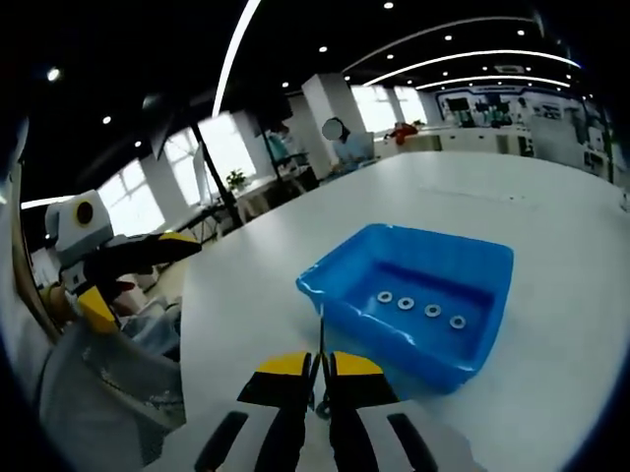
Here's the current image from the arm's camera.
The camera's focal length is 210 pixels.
What's the camera's distance to the container near [340, 280] in millimeters? Number only.
221
What's the camera's distance to the spot at pixel [384, 87] in millimeters? Number only.
4195
What's the camera's distance to the spot at pixel [437, 147] in millimeters? Number only.
2209
What's the camera's distance to the spot at pixel [324, 244] in millimeters? Number only.
363
What's the camera's distance to the spot at pixel [327, 270] in millimeters? Number only.
213
What's the camera's distance to the spot at pixel [493, 196] in millimeters? Number only.
299
